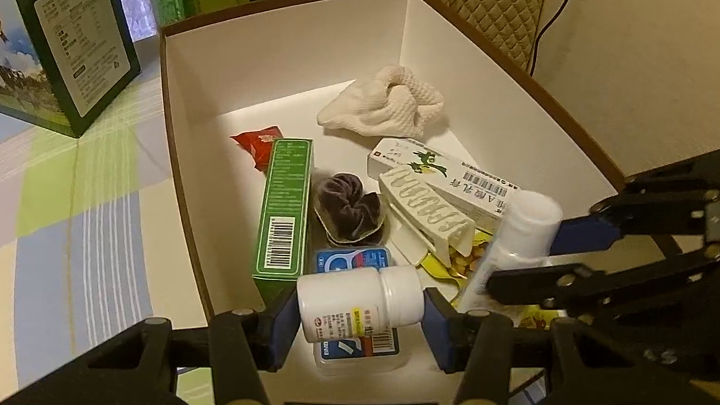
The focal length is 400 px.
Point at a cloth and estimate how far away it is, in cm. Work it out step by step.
Pixel: (391, 104)
Edges: (336, 97), (443, 105)
Span in pixels = sqrt((443 - 336)**2 + (105 - 97)**2) = 107 px
Actual span ~ 9.8 cm
Distance = focal length * actual span / span in pixels = 400 * 9.8 / 107 = 36.6 cm
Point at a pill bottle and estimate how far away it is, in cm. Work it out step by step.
Pixel: (361, 300)
Edges: (299, 310), (422, 294)
Span in pixels = sqrt((422 - 299)**2 + (310 - 294)**2) = 124 px
Actual span ~ 4.5 cm
Distance = focal length * actual span / span in pixels = 400 * 4.5 / 124 = 14.5 cm
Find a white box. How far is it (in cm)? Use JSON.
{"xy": [478, 193], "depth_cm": 31.2}
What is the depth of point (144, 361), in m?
0.071
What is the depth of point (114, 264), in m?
0.286
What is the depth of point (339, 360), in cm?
23.2
